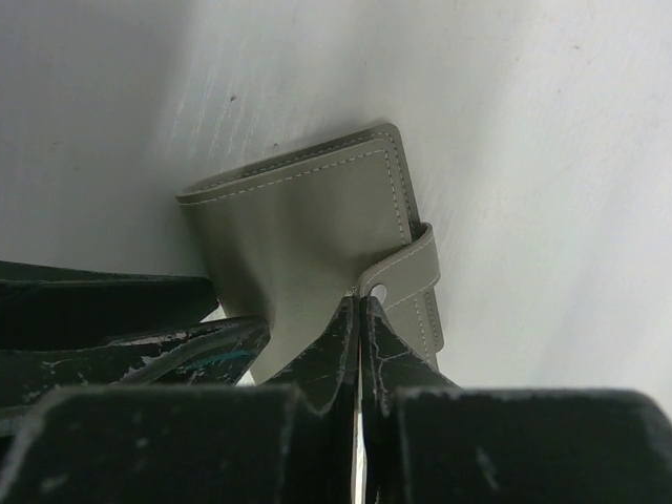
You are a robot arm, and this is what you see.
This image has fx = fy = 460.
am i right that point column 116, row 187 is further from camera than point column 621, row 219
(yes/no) No.
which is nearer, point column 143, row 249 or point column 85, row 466 point column 85, row 466
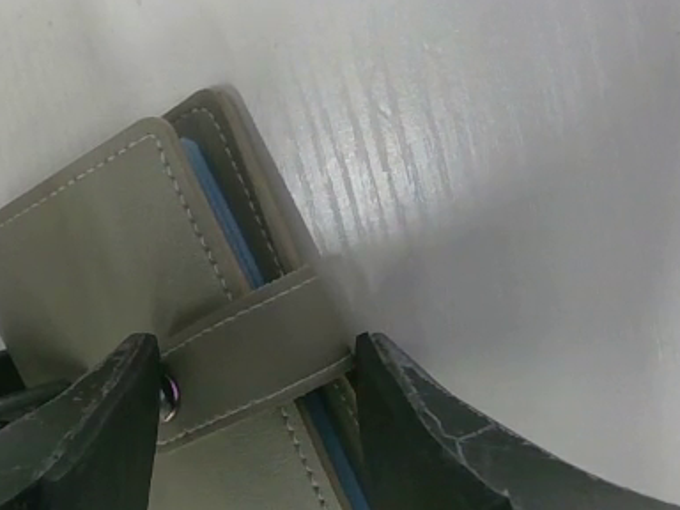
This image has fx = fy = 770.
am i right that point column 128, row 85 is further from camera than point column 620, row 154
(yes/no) Yes.
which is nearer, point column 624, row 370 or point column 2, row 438 point column 2, row 438
